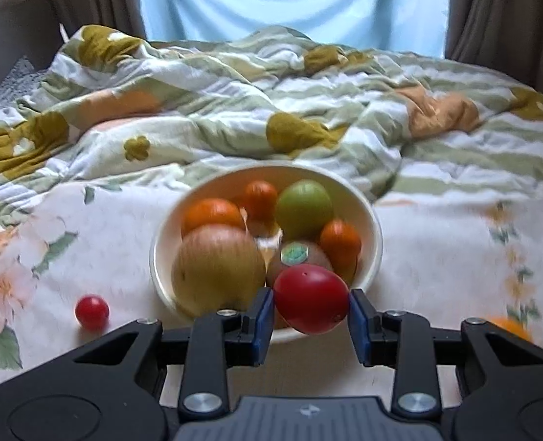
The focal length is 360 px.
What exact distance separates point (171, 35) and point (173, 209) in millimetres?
1438

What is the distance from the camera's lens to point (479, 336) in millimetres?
76

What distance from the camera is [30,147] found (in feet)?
2.75

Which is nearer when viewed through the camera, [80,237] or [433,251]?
[433,251]

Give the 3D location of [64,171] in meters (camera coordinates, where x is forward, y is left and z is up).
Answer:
(0.783, 0.509, 0.113)

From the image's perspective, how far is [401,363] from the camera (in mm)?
70

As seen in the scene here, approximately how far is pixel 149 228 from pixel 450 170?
583 mm

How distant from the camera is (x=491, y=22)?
37.34 inches

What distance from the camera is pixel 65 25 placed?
1.27 meters

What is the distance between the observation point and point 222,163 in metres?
0.73

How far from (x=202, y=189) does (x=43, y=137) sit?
2.581ft

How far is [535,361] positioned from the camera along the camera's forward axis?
2.47 inches

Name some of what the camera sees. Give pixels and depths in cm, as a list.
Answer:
- cream bowl (365, 209): 30.7 cm
- small red tomato (92, 312): 27.2 cm
- floral cloth (475, 262): 29.1 cm

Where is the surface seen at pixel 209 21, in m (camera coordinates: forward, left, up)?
(1.374, 0.283, 0.838)

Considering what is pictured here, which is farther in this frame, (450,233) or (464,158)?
(464,158)

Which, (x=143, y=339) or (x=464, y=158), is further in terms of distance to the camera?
(x=464, y=158)

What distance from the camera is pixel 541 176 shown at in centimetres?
60.1

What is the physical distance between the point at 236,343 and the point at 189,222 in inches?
8.61
